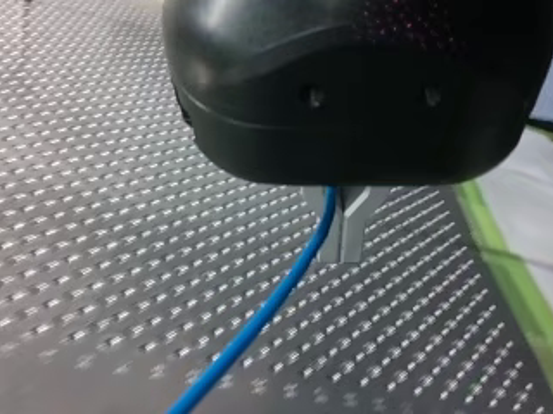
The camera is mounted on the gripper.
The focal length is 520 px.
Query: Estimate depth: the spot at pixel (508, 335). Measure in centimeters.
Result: 42.7 cm
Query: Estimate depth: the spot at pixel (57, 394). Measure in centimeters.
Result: 27.4 cm
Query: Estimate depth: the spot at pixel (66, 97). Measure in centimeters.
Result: 51.1 cm
